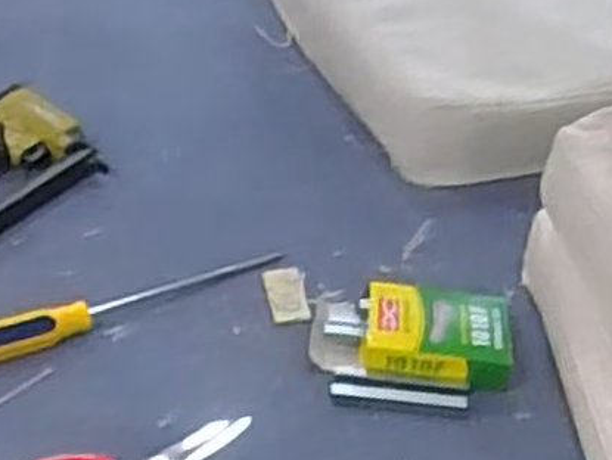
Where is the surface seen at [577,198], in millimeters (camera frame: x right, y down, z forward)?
(213, -25, 840)

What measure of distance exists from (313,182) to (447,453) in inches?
12.96

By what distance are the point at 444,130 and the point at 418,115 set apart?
3.0 cm

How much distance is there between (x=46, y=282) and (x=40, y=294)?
1.9 cm

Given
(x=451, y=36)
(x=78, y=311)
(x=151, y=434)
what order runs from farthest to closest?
(x=451, y=36)
(x=78, y=311)
(x=151, y=434)

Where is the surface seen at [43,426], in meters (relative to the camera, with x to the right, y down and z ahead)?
(-0.193, 0.145, 0.764)

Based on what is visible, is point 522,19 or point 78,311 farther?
point 522,19

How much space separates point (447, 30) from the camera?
1.120 meters

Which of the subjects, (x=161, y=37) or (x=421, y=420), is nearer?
(x=421, y=420)

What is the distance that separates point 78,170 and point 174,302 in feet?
0.627

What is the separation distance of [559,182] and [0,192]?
19.49 inches

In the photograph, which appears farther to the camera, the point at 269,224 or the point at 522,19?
the point at 522,19

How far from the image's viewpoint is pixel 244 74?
3.901 feet

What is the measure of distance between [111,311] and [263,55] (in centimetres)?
45.4

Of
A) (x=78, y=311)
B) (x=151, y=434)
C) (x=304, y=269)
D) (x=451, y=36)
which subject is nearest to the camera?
(x=151, y=434)

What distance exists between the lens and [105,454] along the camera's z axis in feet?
2.442

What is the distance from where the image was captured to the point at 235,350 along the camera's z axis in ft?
2.800

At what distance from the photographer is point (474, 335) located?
0.830m

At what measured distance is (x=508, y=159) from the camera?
104.3 centimetres

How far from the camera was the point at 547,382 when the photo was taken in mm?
878

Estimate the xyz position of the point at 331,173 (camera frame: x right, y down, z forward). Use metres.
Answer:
(0.025, -0.056, 1.039)

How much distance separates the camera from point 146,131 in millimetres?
1160

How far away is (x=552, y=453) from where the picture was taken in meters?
0.819
